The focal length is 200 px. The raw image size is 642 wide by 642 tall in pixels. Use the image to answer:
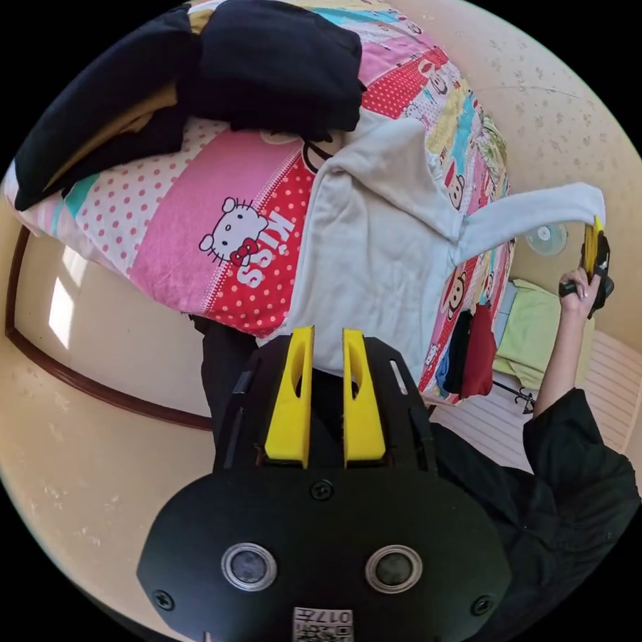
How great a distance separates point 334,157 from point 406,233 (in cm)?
23.0

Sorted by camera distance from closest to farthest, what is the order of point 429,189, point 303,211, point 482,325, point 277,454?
point 277,454, point 303,211, point 429,189, point 482,325

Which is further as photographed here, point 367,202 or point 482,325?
point 482,325

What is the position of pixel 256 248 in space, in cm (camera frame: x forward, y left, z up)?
(24.9, 8.4, 9.6)

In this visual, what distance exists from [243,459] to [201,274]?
23.9 centimetres

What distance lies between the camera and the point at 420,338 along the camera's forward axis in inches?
19.98

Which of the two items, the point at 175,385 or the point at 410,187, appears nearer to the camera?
the point at 410,187

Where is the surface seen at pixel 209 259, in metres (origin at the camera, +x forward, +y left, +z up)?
(0.226, 0.141, 0.079)

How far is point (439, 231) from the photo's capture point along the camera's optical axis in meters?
0.442

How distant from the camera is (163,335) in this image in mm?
695

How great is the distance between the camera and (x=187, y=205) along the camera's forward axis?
0.191 m

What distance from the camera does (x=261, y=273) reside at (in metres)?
0.260

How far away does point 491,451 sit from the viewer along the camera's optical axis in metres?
1.534

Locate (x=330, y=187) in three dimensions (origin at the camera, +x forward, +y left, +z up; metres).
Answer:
(0.258, -0.011, 0.194)

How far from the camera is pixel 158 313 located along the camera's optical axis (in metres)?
0.668

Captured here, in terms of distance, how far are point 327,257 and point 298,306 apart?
0.088 meters

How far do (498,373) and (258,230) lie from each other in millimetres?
2738

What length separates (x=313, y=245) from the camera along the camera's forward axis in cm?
27.6

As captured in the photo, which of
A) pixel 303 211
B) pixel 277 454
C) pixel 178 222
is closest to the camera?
pixel 277 454

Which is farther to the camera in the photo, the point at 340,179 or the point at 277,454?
the point at 340,179

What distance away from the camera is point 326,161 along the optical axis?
234 millimetres

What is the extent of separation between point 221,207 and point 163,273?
0.109m

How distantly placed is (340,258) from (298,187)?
126 mm
